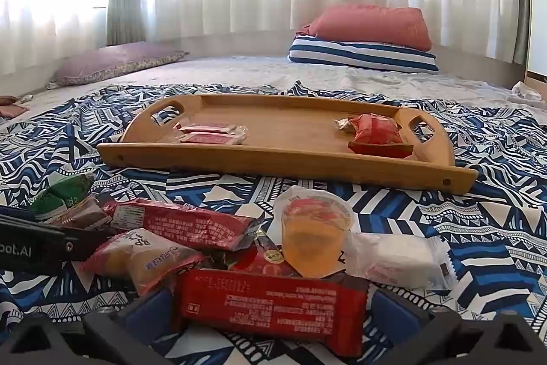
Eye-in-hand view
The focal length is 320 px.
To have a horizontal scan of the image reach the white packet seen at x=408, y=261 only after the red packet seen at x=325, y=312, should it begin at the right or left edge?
left

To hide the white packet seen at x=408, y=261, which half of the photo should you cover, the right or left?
right

